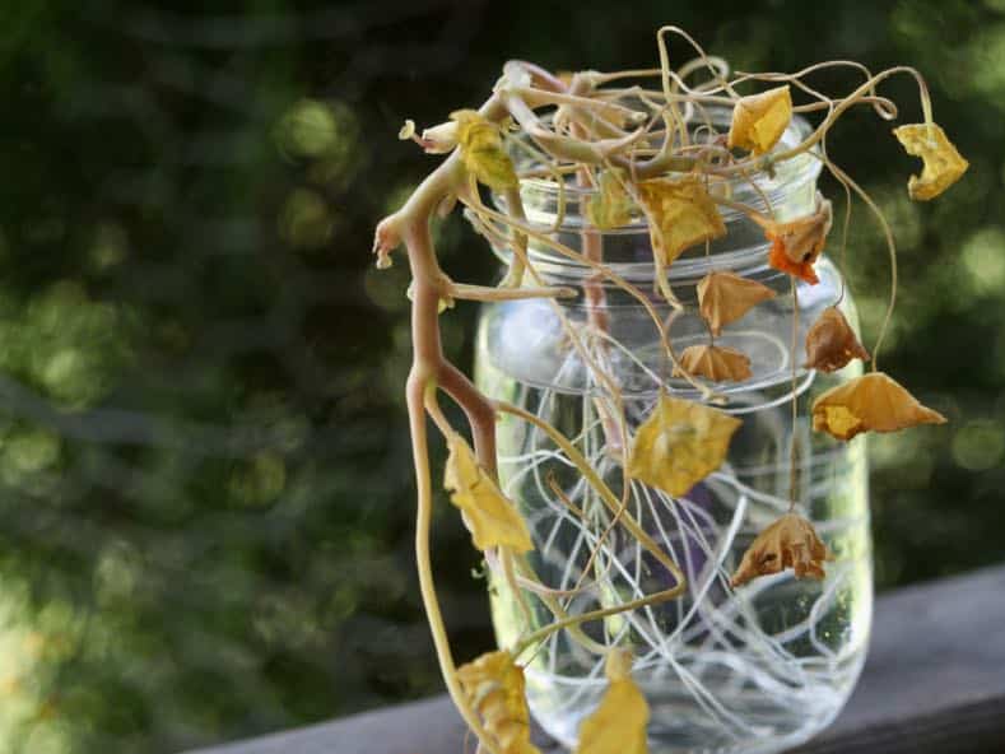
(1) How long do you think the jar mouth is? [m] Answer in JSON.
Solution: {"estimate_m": 0.085}
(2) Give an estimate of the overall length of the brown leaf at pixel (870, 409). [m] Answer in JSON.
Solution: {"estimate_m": 0.032}
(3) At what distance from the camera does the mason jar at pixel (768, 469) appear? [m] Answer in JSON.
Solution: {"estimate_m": 0.672}
